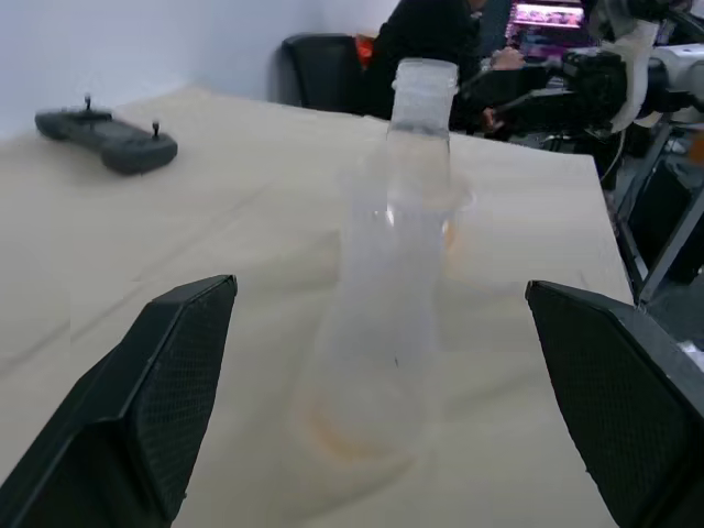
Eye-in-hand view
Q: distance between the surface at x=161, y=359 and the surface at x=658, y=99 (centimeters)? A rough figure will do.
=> Estimated: 38 cm.
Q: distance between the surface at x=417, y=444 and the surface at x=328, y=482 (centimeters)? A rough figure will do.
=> Estimated: 5 cm.
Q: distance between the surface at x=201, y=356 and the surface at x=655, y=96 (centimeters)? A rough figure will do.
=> Estimated: 37 cm.
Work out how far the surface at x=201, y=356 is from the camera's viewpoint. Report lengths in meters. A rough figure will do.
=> The surface at x=201, y=356 sits about 0.08 m away.
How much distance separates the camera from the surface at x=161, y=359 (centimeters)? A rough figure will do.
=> It's roughly 6 cm from the lens.
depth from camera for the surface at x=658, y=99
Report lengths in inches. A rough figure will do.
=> 12 in from the camera.
